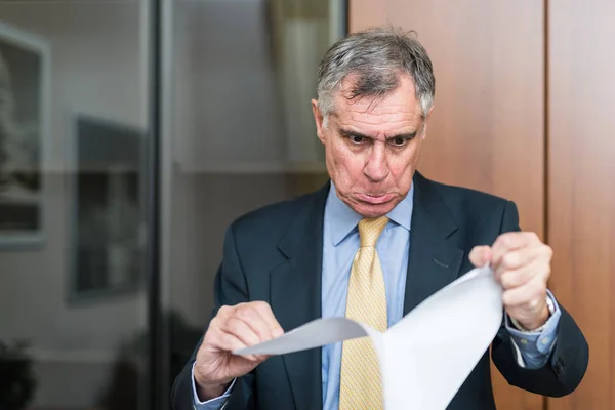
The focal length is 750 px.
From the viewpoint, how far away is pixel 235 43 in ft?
8.81

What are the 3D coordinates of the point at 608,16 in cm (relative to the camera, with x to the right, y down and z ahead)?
(72, -45, 181)

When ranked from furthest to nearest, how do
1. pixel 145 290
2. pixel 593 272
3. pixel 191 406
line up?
1. pixel 145 290
2. pixel 593 272
3. pixel 191 406

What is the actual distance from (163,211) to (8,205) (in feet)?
2.30

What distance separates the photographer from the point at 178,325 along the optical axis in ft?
8.57

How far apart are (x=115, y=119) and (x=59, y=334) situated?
839 millimetres

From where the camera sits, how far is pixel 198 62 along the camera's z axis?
2.67m

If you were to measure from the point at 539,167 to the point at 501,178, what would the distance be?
0.09 metres

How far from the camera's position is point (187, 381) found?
1361 millimetres

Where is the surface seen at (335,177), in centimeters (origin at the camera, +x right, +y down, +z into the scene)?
(5, -5, 146)

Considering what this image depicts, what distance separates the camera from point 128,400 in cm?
269

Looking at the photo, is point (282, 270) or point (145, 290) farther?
point (145, 290)

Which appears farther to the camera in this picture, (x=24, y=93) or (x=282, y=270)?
(x=24, y=93)

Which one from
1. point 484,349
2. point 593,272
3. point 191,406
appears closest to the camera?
point 484,349

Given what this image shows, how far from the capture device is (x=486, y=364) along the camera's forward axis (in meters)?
1.45

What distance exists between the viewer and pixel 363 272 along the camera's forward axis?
1.45 meters

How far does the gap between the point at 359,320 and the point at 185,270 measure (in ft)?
4.38

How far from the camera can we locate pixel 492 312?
1.12 metres

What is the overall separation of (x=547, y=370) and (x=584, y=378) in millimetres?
688

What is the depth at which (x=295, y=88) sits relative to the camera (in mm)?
2609

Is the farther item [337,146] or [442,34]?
[442,34]

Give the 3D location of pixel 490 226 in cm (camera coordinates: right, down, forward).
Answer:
(36, 4, 148)

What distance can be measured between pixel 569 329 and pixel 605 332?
2.23 feet
